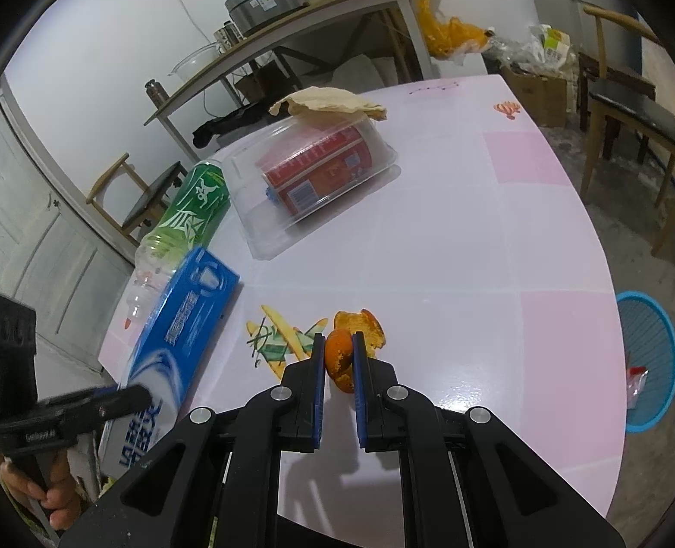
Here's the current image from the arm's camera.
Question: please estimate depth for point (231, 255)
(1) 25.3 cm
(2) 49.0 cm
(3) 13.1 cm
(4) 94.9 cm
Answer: (1) 25.3 cm

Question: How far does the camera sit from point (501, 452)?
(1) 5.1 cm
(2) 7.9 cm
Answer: (1) 5.1 cm

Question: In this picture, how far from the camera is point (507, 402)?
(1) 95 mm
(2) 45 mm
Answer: (1) 95 mm

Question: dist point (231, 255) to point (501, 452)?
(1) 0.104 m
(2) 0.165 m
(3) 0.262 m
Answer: (3) 0.262 m

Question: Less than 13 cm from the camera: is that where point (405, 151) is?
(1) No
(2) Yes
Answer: (1) No

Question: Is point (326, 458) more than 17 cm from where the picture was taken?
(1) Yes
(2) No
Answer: (2) No

